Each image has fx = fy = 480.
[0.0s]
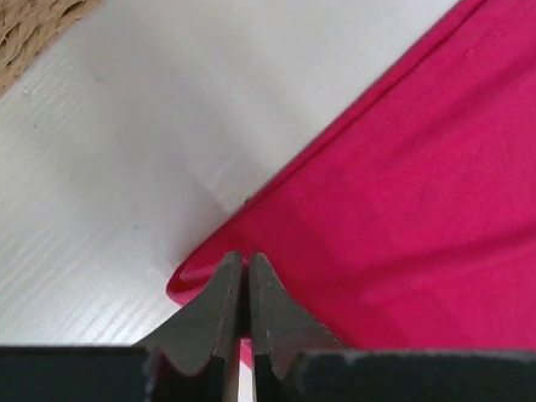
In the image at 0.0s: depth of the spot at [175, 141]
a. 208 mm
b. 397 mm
a
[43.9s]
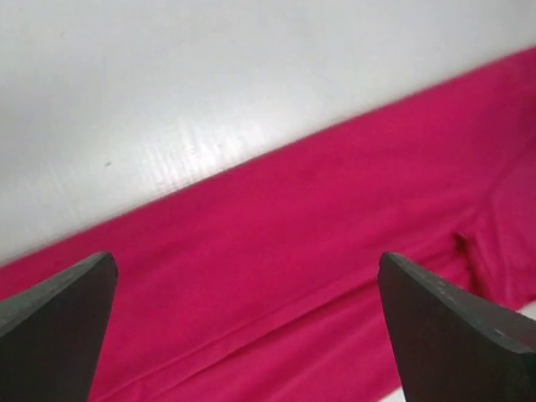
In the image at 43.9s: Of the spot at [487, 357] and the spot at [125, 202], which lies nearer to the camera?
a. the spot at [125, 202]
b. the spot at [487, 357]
b
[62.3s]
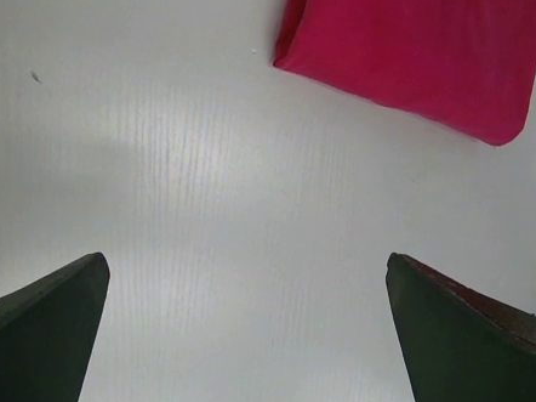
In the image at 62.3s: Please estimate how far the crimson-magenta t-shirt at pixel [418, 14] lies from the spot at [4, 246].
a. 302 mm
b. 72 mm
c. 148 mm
a
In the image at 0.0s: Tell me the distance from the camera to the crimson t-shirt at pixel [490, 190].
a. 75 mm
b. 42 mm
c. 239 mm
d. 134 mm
c
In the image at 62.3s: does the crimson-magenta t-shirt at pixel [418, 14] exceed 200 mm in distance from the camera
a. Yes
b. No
a
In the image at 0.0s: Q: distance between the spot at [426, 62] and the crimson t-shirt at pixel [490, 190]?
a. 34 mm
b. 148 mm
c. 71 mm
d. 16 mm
c
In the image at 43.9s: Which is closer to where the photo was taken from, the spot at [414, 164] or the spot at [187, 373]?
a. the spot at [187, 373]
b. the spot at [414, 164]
a
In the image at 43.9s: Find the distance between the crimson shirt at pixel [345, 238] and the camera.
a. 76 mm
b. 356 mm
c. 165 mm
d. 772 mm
b
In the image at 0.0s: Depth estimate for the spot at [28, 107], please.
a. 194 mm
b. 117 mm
a
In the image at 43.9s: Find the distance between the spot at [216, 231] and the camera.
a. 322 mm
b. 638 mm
a
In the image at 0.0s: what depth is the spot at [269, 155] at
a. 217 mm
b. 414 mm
a
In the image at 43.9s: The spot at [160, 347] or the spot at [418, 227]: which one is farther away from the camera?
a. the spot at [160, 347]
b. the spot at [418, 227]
b
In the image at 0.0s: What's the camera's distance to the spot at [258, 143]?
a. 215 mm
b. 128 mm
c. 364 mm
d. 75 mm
a
